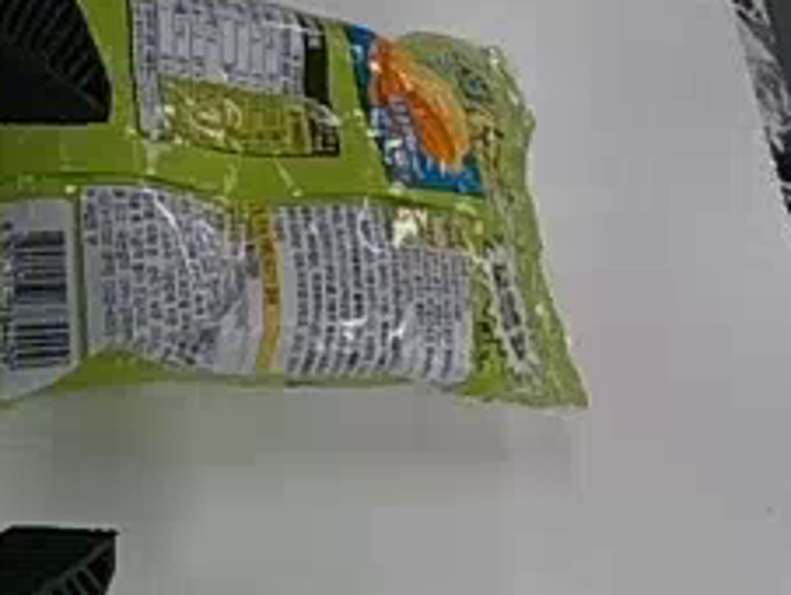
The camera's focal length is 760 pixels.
| object width the barcode (meters) | 0.017 |
| est. length of the barcode (meters) | 0.036 |
| depth at the barcode (meters) | 0.197 |
